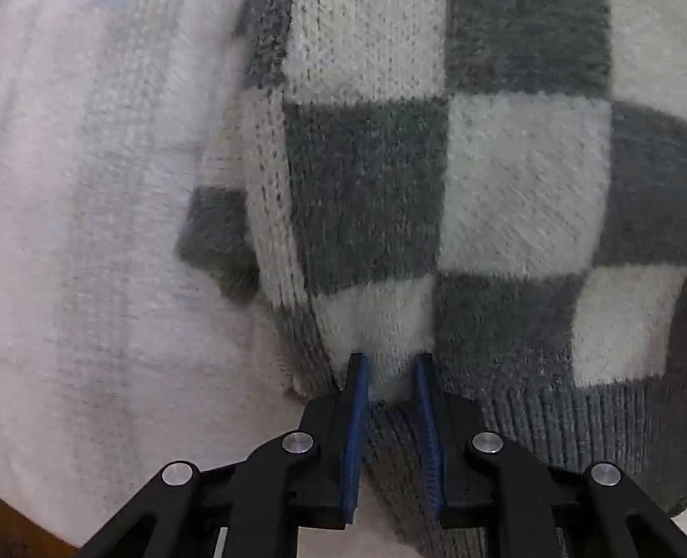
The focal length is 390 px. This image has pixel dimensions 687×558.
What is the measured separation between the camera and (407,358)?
12.7 centimetres

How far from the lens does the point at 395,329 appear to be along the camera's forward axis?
0.412 ft

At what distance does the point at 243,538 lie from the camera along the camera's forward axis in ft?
0.179

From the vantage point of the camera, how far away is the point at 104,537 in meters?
0.050

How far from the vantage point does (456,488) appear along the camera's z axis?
0.068m
